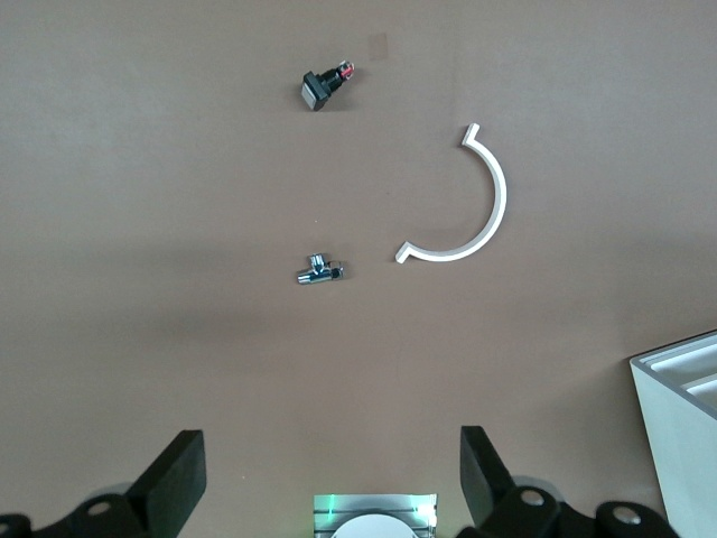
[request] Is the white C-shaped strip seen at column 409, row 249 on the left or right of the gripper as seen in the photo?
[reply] right
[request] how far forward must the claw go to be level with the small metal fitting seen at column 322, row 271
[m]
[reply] 0.41
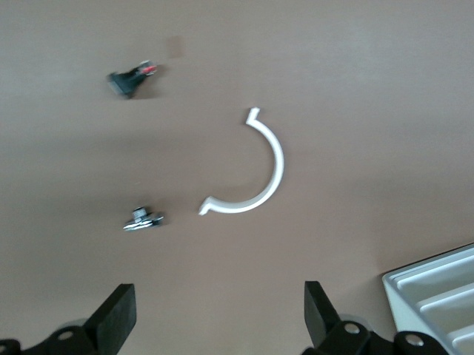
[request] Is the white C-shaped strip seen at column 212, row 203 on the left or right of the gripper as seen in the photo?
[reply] left
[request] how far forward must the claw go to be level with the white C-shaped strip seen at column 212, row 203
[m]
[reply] 0.32
